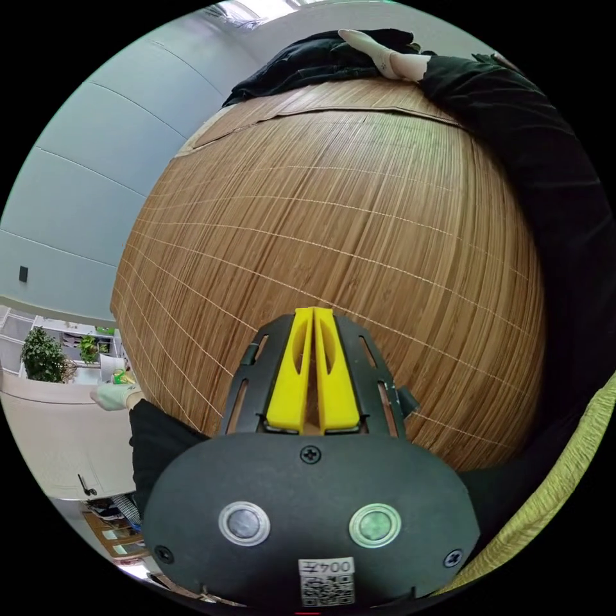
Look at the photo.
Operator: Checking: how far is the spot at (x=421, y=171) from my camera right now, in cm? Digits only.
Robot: 25.6
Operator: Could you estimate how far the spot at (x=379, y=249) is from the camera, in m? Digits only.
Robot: 0.281
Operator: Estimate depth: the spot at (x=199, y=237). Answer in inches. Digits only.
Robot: 17.9
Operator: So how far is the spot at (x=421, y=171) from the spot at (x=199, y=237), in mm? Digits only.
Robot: 598
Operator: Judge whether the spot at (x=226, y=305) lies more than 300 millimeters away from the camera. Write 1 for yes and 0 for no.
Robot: 1
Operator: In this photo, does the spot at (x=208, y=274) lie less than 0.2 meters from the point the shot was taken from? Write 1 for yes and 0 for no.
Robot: 0
